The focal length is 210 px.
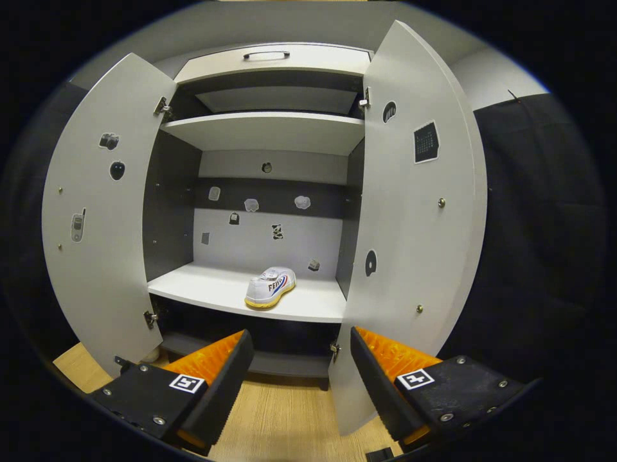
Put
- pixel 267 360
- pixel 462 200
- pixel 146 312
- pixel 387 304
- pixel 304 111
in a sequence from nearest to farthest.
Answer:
1. pixel 462 200
2. pixel 387 304
3. pixel 146 312
4. pixel 267 360
5. pixel 304 111

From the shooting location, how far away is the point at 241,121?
39.8 cm

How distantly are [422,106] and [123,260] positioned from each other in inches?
22.73

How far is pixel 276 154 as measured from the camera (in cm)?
62.1

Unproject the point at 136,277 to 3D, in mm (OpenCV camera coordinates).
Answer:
(-401, 121, 343)

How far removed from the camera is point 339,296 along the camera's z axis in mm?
511

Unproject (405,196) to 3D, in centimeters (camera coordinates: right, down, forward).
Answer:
(10.7, -4.3, 20.5)

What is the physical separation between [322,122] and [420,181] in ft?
1.03

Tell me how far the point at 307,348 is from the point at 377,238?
47.3 centimetres

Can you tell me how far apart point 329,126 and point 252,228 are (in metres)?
0.42

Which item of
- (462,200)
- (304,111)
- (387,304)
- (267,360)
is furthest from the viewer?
(304,111)

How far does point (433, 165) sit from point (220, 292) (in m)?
0.51

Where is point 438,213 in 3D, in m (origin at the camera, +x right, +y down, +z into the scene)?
(0.107, -0.017, 0.146)

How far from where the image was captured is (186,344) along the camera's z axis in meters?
0.43

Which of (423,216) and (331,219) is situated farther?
(331,219)

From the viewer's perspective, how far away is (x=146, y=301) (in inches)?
14.48

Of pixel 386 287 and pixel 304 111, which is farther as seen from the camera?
pixel 304 111

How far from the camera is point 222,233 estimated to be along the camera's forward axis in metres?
0.64

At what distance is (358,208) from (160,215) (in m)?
0.51

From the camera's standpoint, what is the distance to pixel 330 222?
0.65 metres

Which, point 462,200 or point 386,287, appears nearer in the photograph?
point 462,200

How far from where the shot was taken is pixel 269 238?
650mm

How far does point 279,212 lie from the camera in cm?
64.1
